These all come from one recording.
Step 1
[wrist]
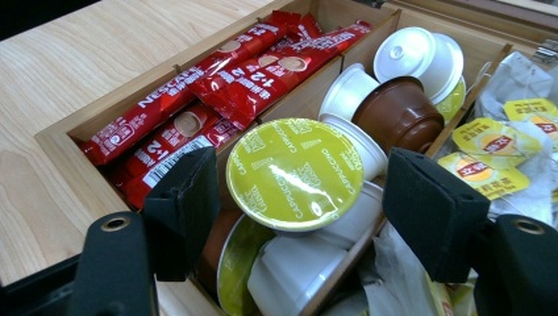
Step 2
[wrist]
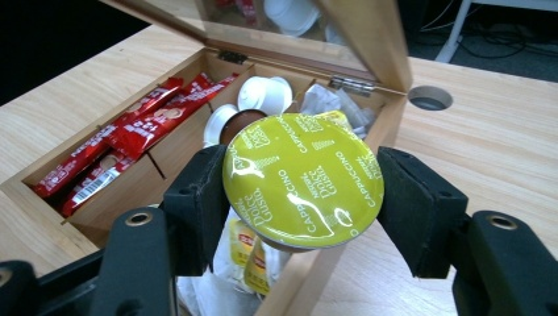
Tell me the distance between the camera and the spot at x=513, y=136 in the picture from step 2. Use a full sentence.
Judging by eye, the spot at x=513, y=136 in the picture from step 2 is 0.286 metres from the camera.
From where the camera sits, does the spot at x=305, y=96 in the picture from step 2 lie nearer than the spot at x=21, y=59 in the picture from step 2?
Yes
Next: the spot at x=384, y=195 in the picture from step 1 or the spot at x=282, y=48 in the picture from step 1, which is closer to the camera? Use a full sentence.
The spot at x=384, y=195 in the picture from step 1 and the spot at x=282, y=48 in the picture from step 1 differ in depth, and the closer of them is the spot at x=384, y=195 in the picture from step 1.
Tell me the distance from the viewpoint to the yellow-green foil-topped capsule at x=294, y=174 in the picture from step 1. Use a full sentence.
The scene depth at the yellow-green foil-topped capsule at x=294, y=174 in the picture from step 1 is 0.108 metres.
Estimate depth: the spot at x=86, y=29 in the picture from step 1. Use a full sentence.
The spot at x=86, y=29 in the picture from step 1 sits 0.345 metres from the camera.
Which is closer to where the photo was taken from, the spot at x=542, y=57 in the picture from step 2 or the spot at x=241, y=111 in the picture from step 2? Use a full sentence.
For the spot at x=542, y=57 in the picture from step 2 versus the spot at x=241, y=111 in the picture from step 2, closer to the camera is the spot at x=241, y=111 in the picture from step 2.
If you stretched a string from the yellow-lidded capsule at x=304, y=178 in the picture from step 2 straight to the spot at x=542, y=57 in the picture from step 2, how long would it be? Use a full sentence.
The estimated distance from the spot at x=542, y=57 in the picture from step 2 to the yellow-lidded capsule at x=304, y=178 in the picture from step 2 is 2.011 metres.
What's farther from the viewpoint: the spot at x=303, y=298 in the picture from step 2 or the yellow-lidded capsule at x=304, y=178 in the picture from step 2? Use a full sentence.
Of the spot at x=303, y=298 in the picture from step 2 and the yellow-lidded capsule at x=304, y=178 in the picture from step 2, the more remote from the camera is the spot at x=303, y=298 in the picture from step 2.
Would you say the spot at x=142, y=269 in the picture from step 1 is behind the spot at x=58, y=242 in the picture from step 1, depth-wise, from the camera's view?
No
